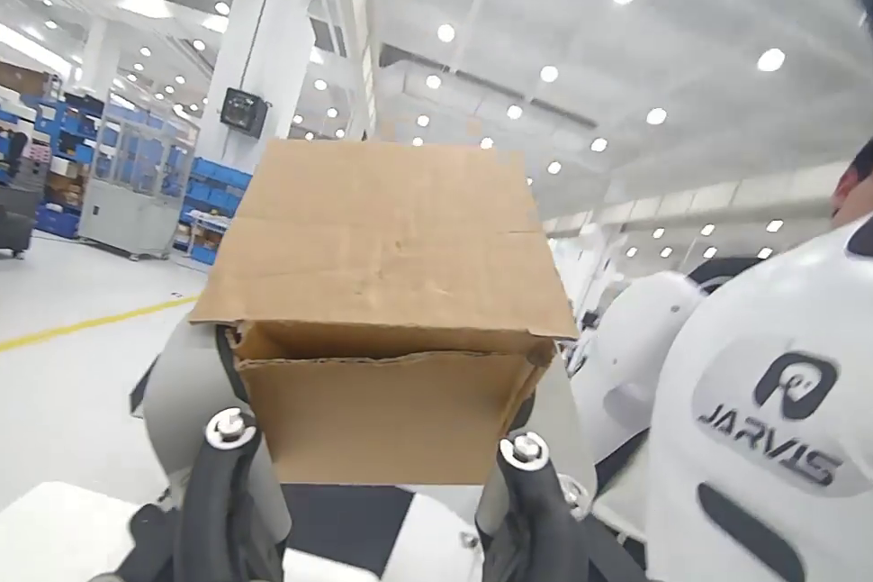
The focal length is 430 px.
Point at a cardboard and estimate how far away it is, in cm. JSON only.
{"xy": [389, 286], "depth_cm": 10.1}
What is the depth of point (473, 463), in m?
0.133
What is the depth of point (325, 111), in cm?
743.4
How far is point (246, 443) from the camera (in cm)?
8.6
